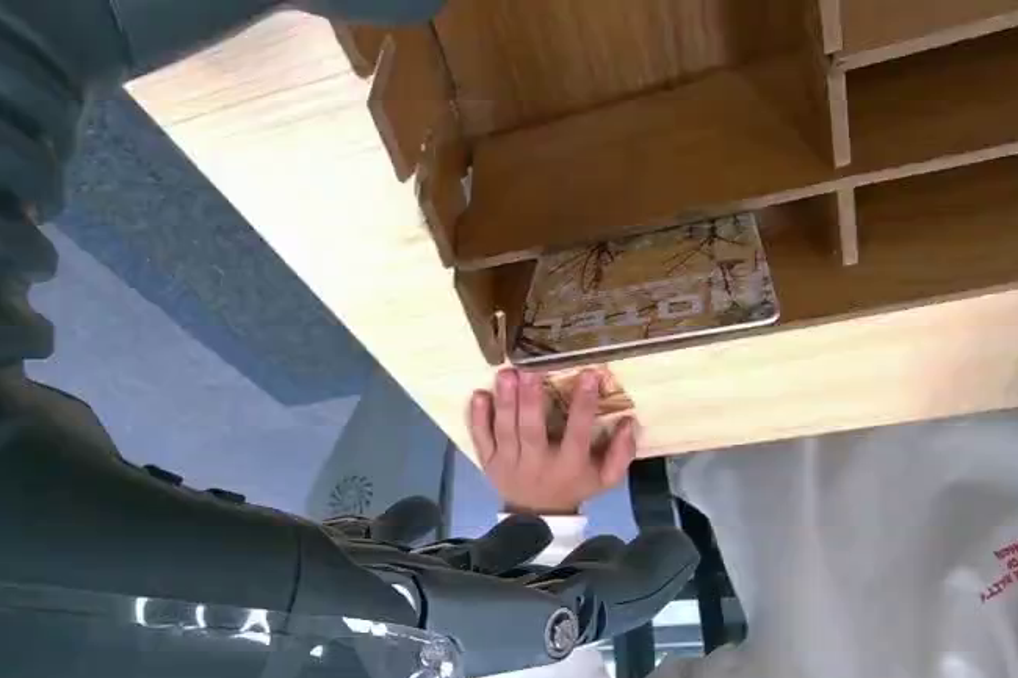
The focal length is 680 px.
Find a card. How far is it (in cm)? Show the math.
Position in the image: (646, 287)
Edge pixels: (523, 311), (768, 266)
Size in the image = √((768 − 523)² + (311 − 266)²) = 249 px
True size ≈ 5.5 cm
Distance from the camera = focal length × true size ÷ size in the image = 680 × 5.5 ÷ 249 = 15.0 cm
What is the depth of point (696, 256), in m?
0.16
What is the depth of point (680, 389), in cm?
47.7
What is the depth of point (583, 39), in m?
0.19
